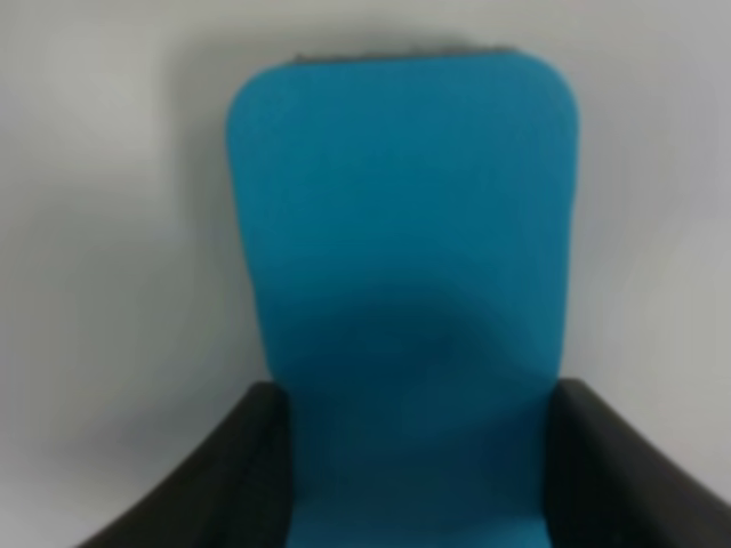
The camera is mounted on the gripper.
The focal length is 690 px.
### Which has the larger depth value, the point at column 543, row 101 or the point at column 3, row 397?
the point at column 3, row 397

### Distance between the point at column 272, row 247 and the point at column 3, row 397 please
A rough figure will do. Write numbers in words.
seven centimetres

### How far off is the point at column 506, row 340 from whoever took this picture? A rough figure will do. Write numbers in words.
twelve centimetres

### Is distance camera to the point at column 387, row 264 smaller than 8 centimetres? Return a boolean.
false

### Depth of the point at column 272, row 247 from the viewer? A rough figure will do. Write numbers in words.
twelve centimetres

